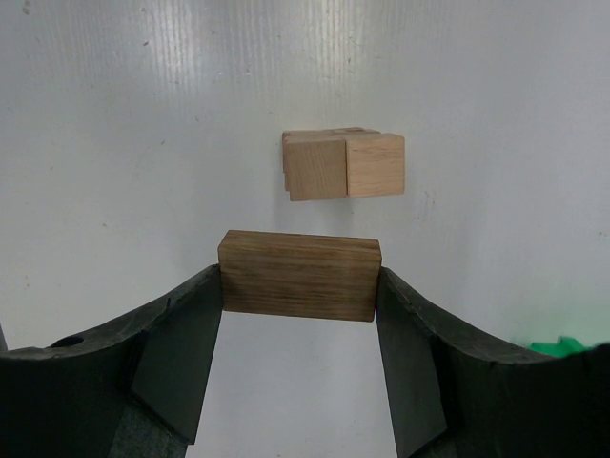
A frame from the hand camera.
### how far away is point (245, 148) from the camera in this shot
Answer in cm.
30.1

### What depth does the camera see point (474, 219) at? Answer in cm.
32.8

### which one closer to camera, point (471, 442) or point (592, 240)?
point (471, 442)

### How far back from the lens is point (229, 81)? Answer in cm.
28.5

